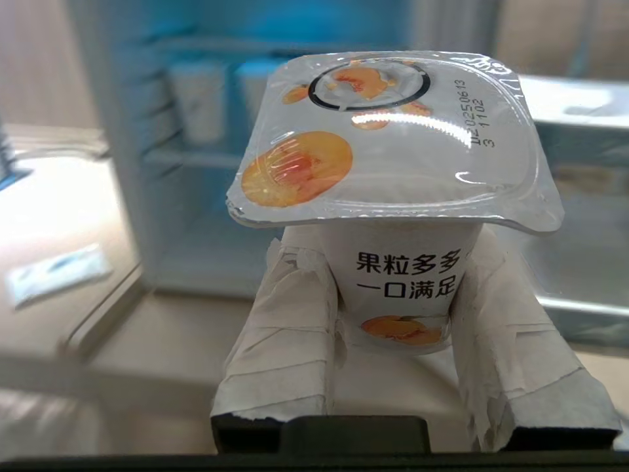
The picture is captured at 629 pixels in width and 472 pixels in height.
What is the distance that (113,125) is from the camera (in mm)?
505

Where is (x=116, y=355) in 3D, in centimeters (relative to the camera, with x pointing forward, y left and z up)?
(53.9, 24.0, -14.6)

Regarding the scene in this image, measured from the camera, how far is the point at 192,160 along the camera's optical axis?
21.07 inches

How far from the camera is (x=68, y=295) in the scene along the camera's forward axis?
2.098 ft

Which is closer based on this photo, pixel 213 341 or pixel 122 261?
pixel 213 341

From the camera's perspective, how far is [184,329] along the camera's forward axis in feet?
1.87

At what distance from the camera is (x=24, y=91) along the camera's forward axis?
1167 millimetres

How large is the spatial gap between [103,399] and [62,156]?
2.490 ft

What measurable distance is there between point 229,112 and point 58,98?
2.676 ft

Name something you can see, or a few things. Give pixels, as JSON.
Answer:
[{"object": "cup", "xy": [389, 197]}]

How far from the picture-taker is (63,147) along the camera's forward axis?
1.15m

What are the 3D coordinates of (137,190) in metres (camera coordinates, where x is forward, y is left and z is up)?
(0.545, 0.217, 0.056)

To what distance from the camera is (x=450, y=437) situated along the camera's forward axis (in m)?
0.44

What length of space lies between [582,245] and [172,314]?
67.7 cm

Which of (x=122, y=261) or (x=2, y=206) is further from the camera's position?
(x=2, y=206)

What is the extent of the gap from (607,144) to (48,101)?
1274mm

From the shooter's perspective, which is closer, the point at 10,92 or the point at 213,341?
the point at 213,341

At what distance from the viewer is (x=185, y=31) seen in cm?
59.5
